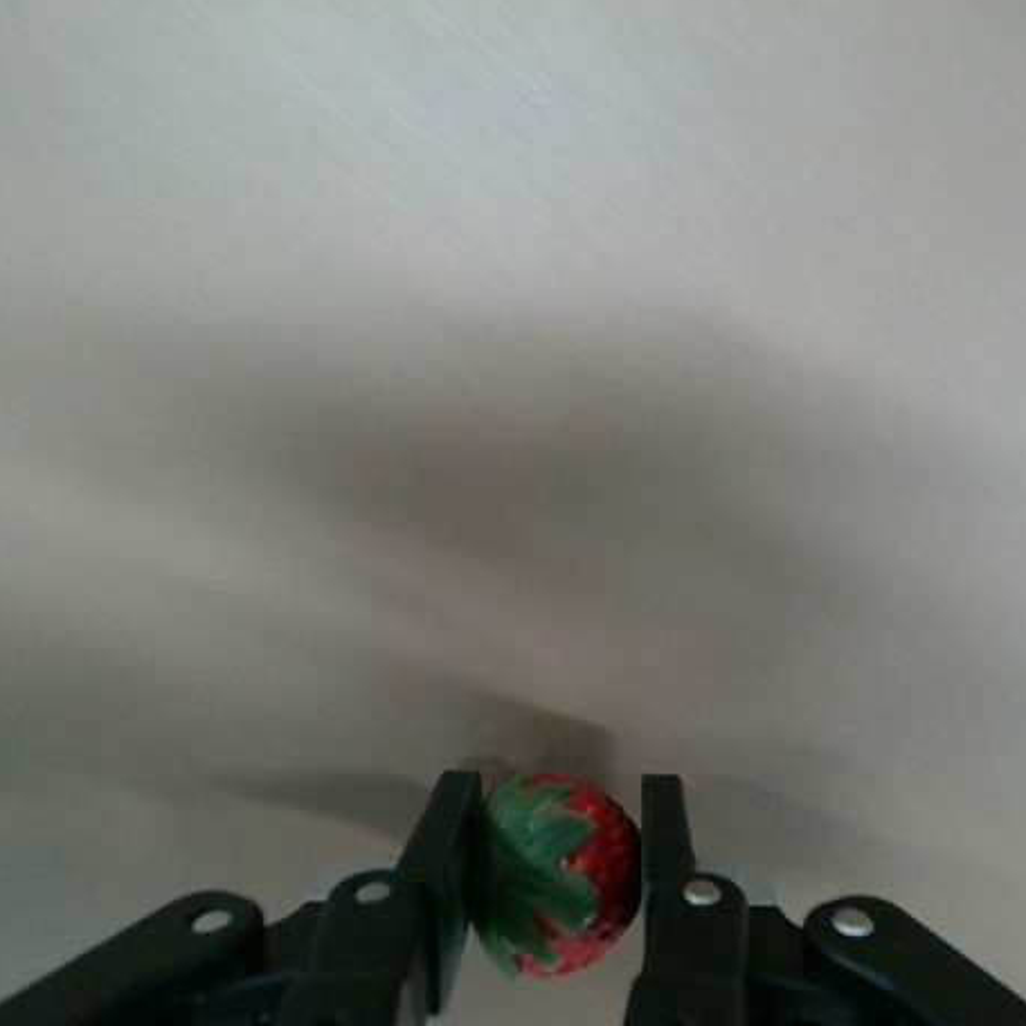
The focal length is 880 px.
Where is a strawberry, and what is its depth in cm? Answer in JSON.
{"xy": [556, 858], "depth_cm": 13.0}
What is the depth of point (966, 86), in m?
0.133
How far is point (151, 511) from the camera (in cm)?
14.0
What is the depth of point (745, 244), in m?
0.137
